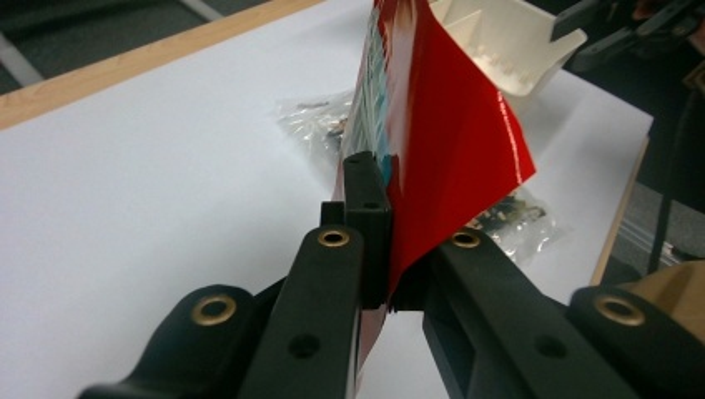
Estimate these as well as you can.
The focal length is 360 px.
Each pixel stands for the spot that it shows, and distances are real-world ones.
Measure how far pixel (459, 178) and pixel (70, 193) are from each other.
Answer:
~14 inches
does pixel (120, 113) sit further than 20 inches away from the lens
Answer:
no
Distance of pixel (459, 178) from the lens?
Answer:
~3 inches
Need depth of pixel (384, 216) from the camera.
Answer:
~3 inches
How far does the camera sit from pixel (70, 193)?
Answer:
~12 inches
depth of pixel (80, 383)
Answer:
~9 inches
What is the depth value of pixel (679, 310)?
Answer:
~12 inches
